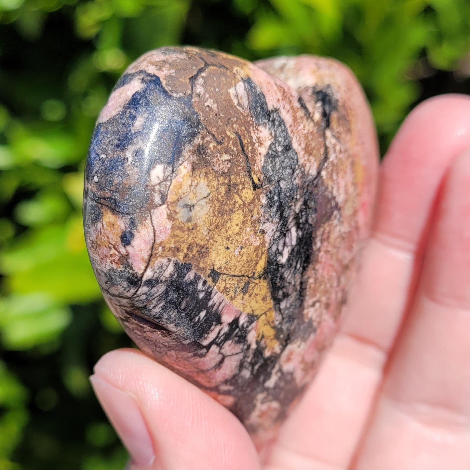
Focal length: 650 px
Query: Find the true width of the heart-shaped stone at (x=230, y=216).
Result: 2.6in
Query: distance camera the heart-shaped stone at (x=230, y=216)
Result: 4.4in
